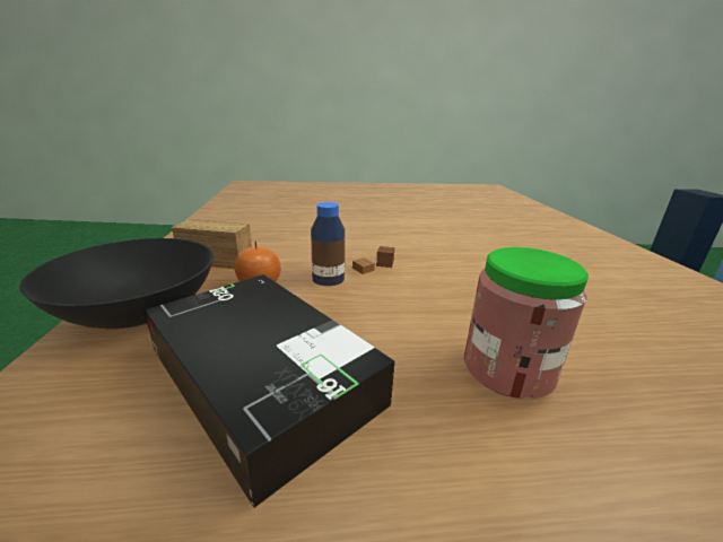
extra camera distance the bowl located at (118, 280) compared to the spot at pixel (64, 313) (centimeters):
13
the jar located at (524, 320) camera depth (centimeters):
28
farther from camera (the spot at pixel (175, 348) vs the block located at (217, 238)):
block located at (217, 238)
the spot at pixel (347, 411) vs the bottle located at (328, 245) closest:
spot at pixel (347, 411)
farther object (the spot at pixel (238, 435) | the spot at pixel (346, 17)):
spot at pixel (346, 17)
the spot at pixel (699, 472) distance to camera (centimeters):
25
